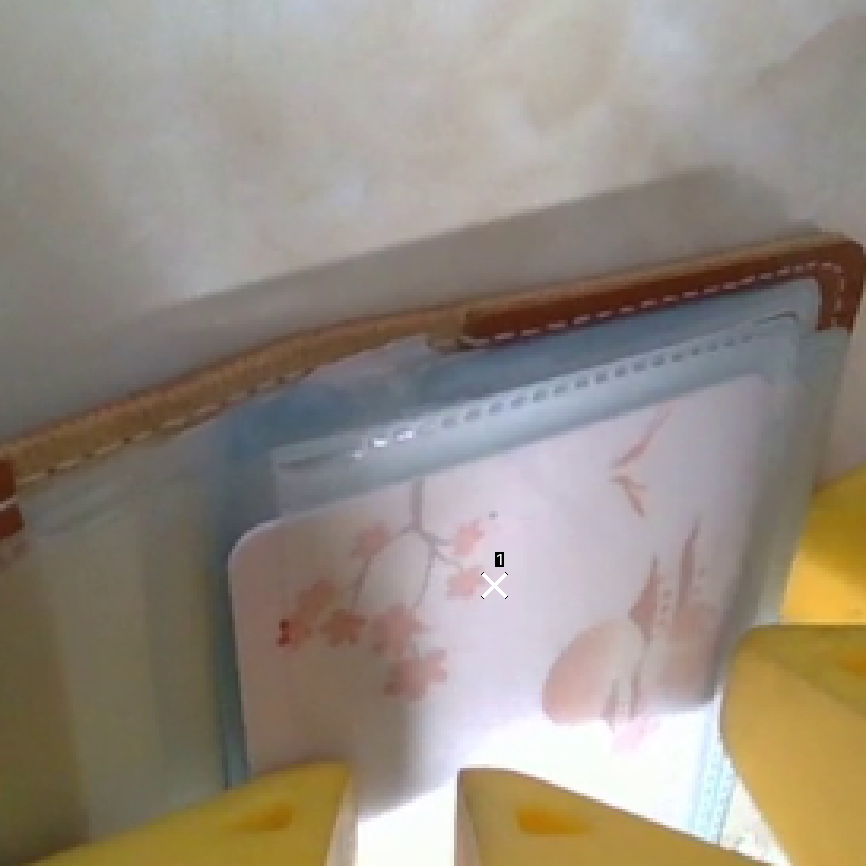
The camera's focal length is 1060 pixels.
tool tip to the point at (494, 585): 0.9 inches
